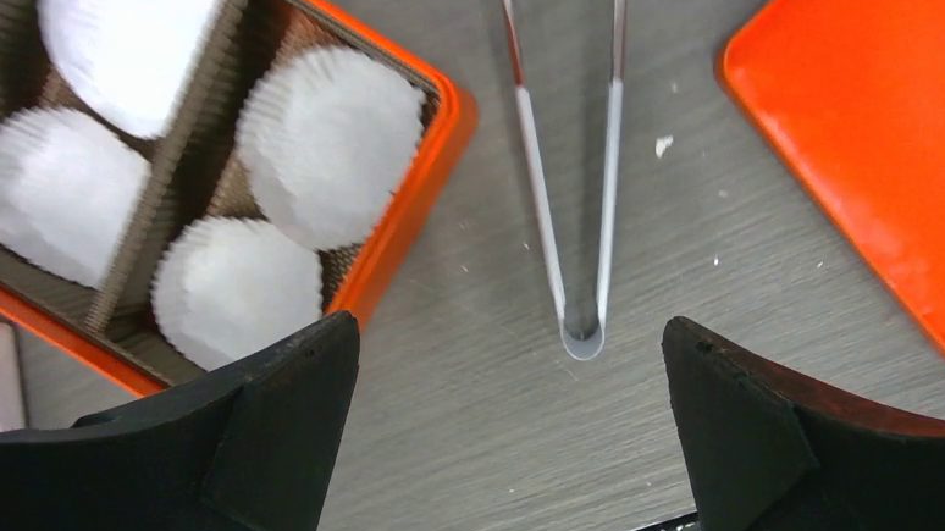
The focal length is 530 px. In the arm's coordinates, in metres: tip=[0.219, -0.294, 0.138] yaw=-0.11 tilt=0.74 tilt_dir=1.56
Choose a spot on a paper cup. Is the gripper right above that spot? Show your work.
Paper cup: at (73, 175)
Going straight down, the gripper lands at: (535, 267)
Gap right in the image ≈ -0.247 m
Gap up in the image ≈ 0.048 m
Image right, in the arm's axes = (cos(yaw), sin(yaw)) = (cos(-0.11), sin(-0.11)) = (0.994, -0.110)
Image up, in the arm's axes = (-sin(yaw), cos(yaw)) = (0.110, 0.994)
Move = gap right × image right + gap up × image up = -0.247 × (0.994, -0.110) + 0.048 × (0.110, 0.994) = (-0.240, 0.075) m
Target = tip + move = (0.219, -0.294) + (-0.240, 0.075) = (-0.021, -0.219) m
Length of the move = √((-0.240)² + 0.075²) = 0.251 m
Lined up (within 0.02 m)? 0.251 ≥ 0.02, so no
